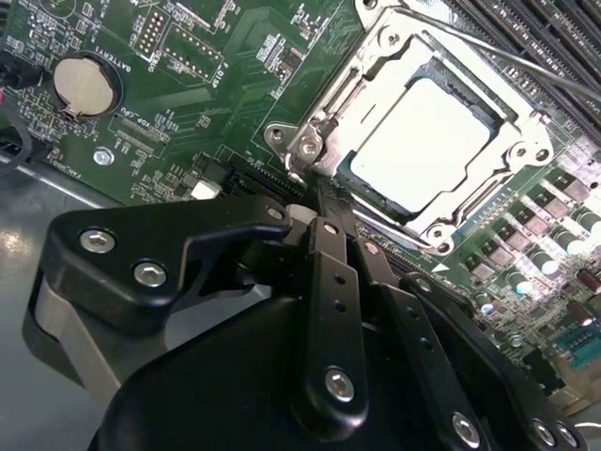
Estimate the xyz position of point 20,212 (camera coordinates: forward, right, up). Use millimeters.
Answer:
(134, -101, 4)

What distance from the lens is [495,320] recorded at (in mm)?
201

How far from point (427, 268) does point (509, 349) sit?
84 millimetres

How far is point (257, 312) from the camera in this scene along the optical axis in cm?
8.0

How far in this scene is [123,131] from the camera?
144 mm

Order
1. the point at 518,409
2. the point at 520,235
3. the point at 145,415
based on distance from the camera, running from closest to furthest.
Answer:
1. the point at 145,415
2. the point at 518,409
3. the point at 520,235

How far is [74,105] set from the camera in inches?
5.23

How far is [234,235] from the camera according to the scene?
3.81 inches

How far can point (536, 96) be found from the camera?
0.140 meters

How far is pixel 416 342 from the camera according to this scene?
8.2 centimetres

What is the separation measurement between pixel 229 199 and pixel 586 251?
176 millimetres

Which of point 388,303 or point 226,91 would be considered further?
point 226,91

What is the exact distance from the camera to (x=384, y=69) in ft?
0.420

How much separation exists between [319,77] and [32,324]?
11.4 centimetres

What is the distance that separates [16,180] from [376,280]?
135mm

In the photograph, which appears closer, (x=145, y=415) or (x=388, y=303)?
(x=145, y=415)

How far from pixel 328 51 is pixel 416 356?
0.343 feet

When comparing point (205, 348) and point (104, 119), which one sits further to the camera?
point (104, 119)

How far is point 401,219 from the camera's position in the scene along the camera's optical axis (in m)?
0.163

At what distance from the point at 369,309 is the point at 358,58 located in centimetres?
8.4

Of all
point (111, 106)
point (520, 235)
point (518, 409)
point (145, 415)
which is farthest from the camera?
point (520, 235)

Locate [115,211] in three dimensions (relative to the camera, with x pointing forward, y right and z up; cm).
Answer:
(8.0, -4.0, 0.3)

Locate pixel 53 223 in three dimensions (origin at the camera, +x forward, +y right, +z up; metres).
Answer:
(0.070, -0.047, 0.000)
